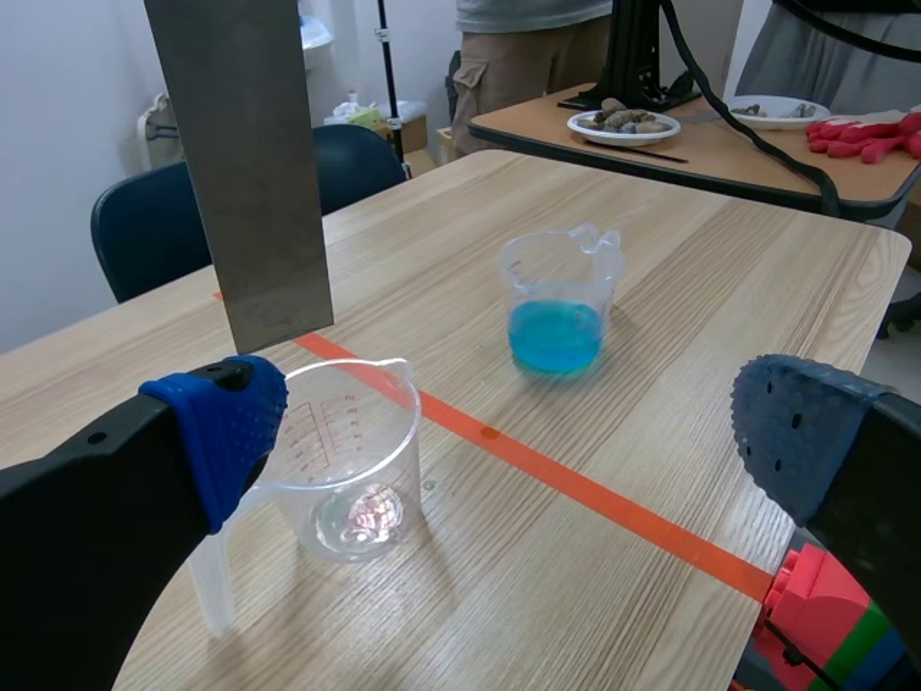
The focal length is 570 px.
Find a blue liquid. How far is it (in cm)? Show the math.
Pixel: (554, 334)
Opposite edges: (510, 336), (602, 336)
Size in pixels = 602 − 510 = 92 px
Actual size ≈ 7.1 cm
Depth = focal length × actual size ÷ size in pixels = 570 × 7.1 ÷ 92 = 44.0 cm
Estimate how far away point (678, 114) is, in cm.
101.0
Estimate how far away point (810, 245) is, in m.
0.603
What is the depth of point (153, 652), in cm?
28.2
